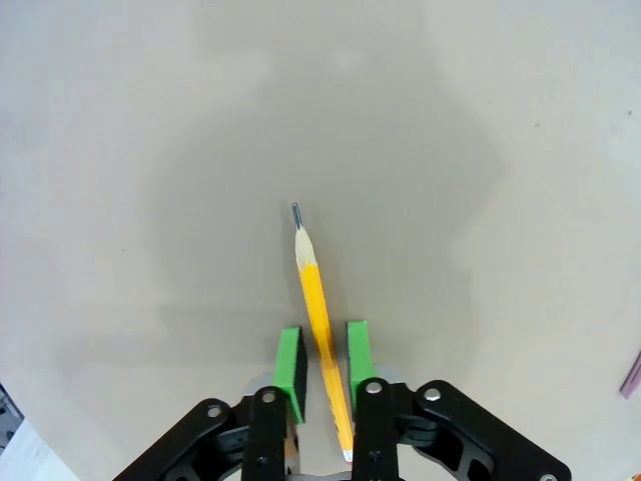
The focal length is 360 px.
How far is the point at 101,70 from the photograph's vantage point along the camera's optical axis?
0.369 ft

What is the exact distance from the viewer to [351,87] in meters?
0.118

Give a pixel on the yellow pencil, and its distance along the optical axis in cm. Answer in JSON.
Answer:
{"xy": [318, 311], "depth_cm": 14.6}

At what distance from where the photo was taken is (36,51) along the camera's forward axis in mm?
106

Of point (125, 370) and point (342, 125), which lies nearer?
point (342, 125)

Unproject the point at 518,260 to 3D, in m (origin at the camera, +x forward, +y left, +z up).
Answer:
(0.144, -0.086, -0.006)

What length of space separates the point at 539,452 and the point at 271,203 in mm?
120

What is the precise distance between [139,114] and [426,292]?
0.450ft

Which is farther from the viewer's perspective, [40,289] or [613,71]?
[40,289]

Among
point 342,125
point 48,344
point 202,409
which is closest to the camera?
point 202,409

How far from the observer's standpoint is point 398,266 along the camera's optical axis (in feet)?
0.477

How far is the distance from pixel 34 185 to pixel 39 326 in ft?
0.292

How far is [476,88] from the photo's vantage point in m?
0.116

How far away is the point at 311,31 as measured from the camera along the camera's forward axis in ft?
0.359

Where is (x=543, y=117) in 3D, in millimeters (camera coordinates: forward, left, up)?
(118, -87, 51)

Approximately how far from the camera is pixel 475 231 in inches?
5.46

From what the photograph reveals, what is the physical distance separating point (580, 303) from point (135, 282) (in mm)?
219

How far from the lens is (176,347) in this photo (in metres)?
0.165
